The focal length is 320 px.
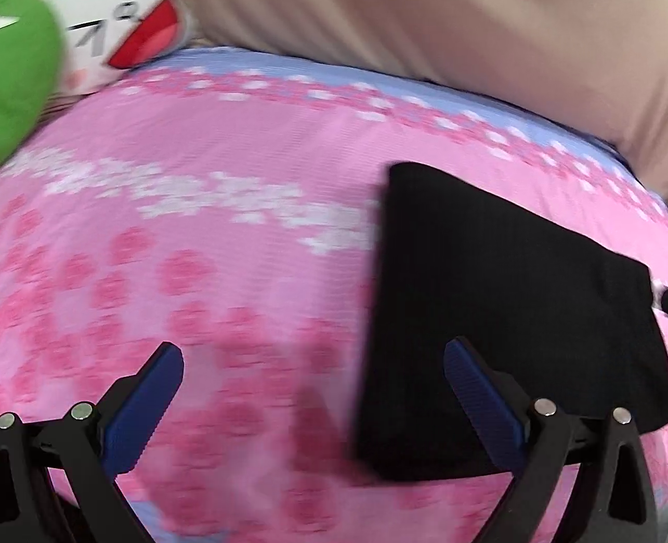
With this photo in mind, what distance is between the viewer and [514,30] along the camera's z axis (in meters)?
0.323

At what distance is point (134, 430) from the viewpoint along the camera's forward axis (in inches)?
2.72

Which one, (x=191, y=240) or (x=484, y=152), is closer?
(x=191, y=240)

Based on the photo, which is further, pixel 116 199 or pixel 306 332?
pixel 116 199

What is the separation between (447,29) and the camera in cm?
36.9

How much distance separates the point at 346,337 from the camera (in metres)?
0.200

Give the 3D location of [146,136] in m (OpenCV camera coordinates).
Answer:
(-0.222, -0.159, 0.310)

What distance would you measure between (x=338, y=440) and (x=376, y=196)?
0.210m

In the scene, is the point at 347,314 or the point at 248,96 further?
the point at 248,96

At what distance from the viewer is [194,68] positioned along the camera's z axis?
0.457 meters

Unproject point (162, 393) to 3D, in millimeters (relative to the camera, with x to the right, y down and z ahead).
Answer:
(-57, 43, 93)

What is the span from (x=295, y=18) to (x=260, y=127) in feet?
0.931

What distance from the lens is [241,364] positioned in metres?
0.178

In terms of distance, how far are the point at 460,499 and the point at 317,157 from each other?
319 millimetres

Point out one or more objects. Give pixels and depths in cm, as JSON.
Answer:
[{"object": "beige curtain", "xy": [444, 3], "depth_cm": 32.7}, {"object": "white cartoon-face pillow", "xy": [127, 14], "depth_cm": 32.9}, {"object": "bed", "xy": [210, 274], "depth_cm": 21.3}]

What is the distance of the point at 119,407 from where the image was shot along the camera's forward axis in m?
0.067

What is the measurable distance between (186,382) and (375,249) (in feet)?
0.543

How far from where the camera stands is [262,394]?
170 millimetres
